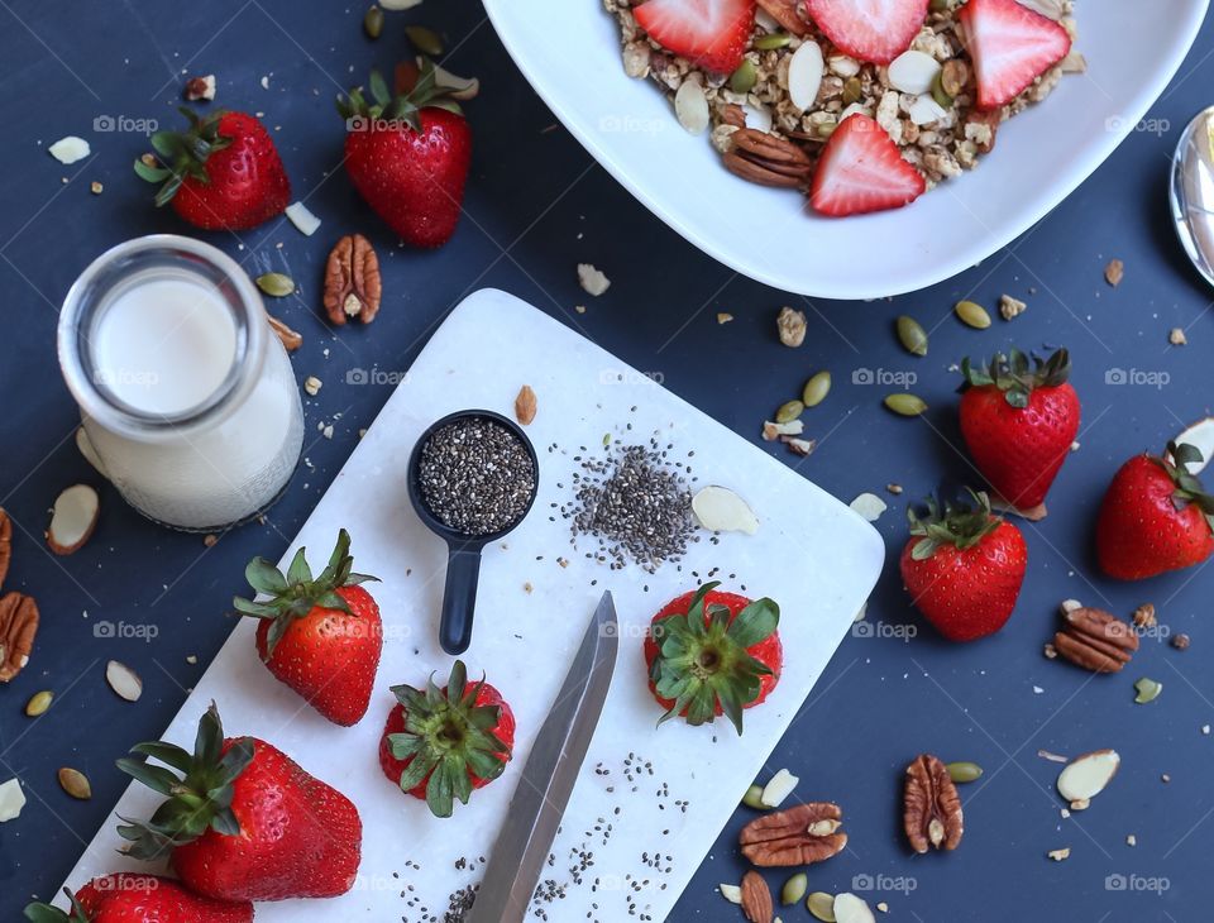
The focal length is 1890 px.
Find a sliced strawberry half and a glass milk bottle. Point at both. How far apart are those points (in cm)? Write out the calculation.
Sliced strawberry half: at (863, 172), depth ≈ 54.5 cm
Glass milk bottle: at (180, 383), depth ≈ 49.3 cm
Difference in the image plane ≈ 19.6 cm
Depth difference = 54.5 - 49.3 = 5.2 cm
Distance = √(difference in the image plane² + depth difference²) = √(19.6² + 5.2²) = 20.3 cm
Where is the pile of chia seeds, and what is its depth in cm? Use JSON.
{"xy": [634, 505], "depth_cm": 57.0}
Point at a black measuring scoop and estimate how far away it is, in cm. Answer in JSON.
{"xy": [459, 539], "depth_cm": 54.4}
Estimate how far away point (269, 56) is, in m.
0.577
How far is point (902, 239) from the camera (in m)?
0.550
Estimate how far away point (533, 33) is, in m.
0.541
